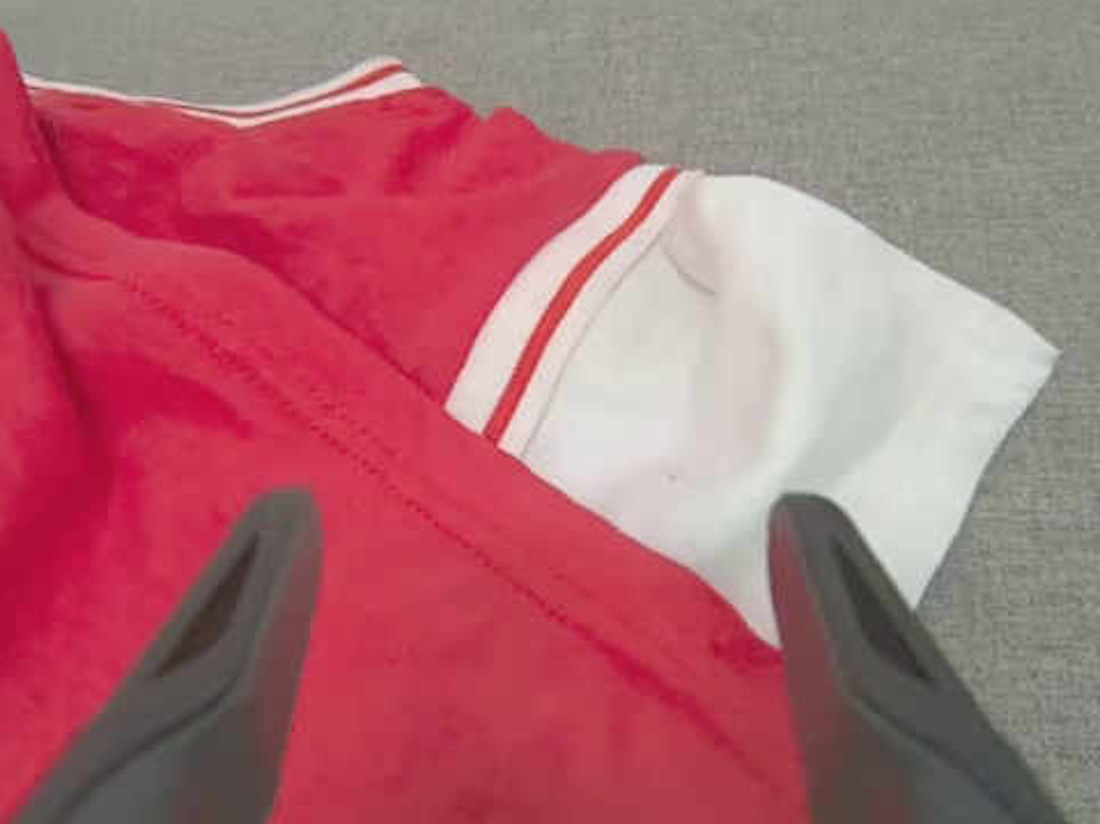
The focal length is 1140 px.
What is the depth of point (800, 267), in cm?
20.6
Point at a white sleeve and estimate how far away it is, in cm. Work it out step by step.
Position in the image: (779, 359)
Edges: (583, 296), (961, 519)
Apparent size = √((961 − 583)² + (519 − 296)²) = 439 px
Actual size ≈ 7.9 cm
Depth = focal length × actual size ÷ apparent size = 1140 × 7.9 ÷ 439 = 20.5 cm
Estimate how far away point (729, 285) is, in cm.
21.3
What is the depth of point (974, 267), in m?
0.236
